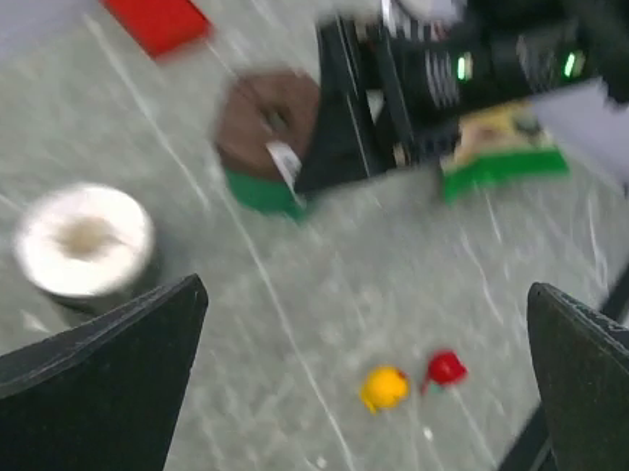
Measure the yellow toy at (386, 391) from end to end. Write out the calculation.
Real size ≈ 3.8 cm
Opposite edges: (371, 371), (396, 405)
Size in pixels = √((396 - 371)² + (405 - 371)²) = 42 px
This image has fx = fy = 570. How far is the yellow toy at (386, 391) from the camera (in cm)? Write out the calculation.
Distance from the camera = focal length × real size / size in pixels = 570 × 3.8 / 42 = 51.6 cm
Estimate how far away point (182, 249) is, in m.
0.59
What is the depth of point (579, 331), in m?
0.11
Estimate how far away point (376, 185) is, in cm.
68.0
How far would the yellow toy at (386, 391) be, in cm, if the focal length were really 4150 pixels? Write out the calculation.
Distance from the camera = focal length × real size / size in pixels = 4150 × 3.8 / 42 = 375.5 cm
